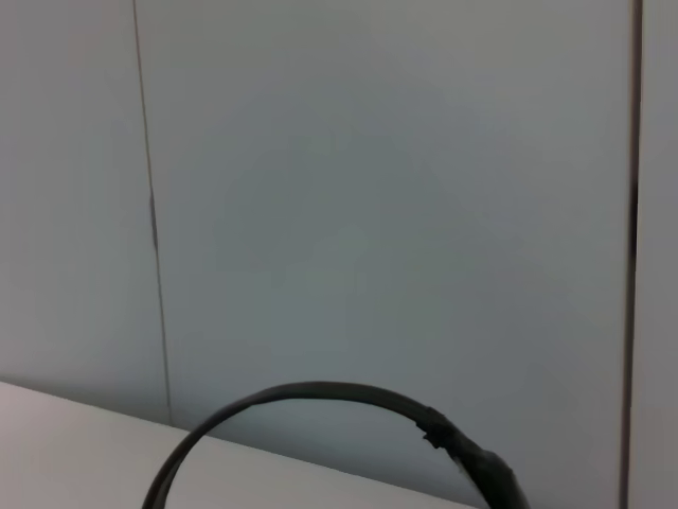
**Question:** Which sits closer to the camera, the spot at pixel [201, 304] or the spot at pixel [424, 262], in this frame?
**Answer:** The spot at pixel [424, 262] is the nearer one.

**Question:** Q: distance between the spot at pixel [331, 421] and the spot at pixel [463, 275], in centimeters?
**Answer:** It's about 16.6 cm.

**Question:** Work out how far the spot at pixel [357, 34] is from the spot at pixel [201, 304]. Answer in centimeters.
**Answer:** ~26.0 cm

**Question:** The spot at pixel [357, 34] is how far from the camera, in centimeters?
**Answer:** About 43.0 cm.

**Question:** Estimate depth: the spot at pixel [184, 265]. Answer in centimeters.
**Answer:** It's 55.3 cm away.

**Question:** Camera distance of the spot at pixel [331, 421], in centimeters?
**Answer:** It's roughly 49.9 cm from the lens.

**Question:** What's the distance to the spot at pixel [463, 275] from the camera position, in centimeters?
**Answer:** It's 42.0 cm away.

**Question:** Camera distance of the spot at pixel [129, 478], in centimeters?
**Answer:** 47.2 cm, roughly.

